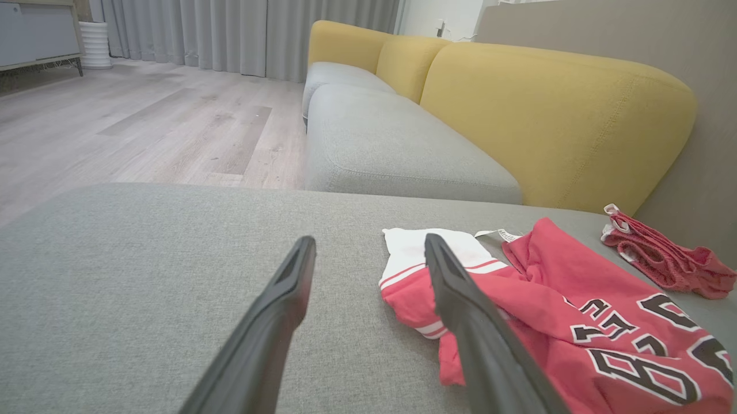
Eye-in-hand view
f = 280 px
A string stretched from the spot at pixel x=588, y=340 to the spot at pixel x=595, y=329 would measure 1.3 cm.
Relative to the camera, the spot at pixel x=261, y=149 sits at a depth of 147.8 cm.
The spot at pixel x=619, y=344 sits 19.1 cm from the camera.
The z-distance from the camera to the spot at pixel x=477, y=108 is 106.5 cm.
Given the spot at pixel x=589, y=303 and the spot at pixel x=595, y=329, the farther one from the lens is the spot at pixel x=589, y=303.
From where the picture was taken, the spot at pixel x=588, y=340 is about 19.6 cm away.
The spot at pixel x=477, y=108 lies at a distance from the spot at pixel x=619, y=344 of about 104.0 cm.
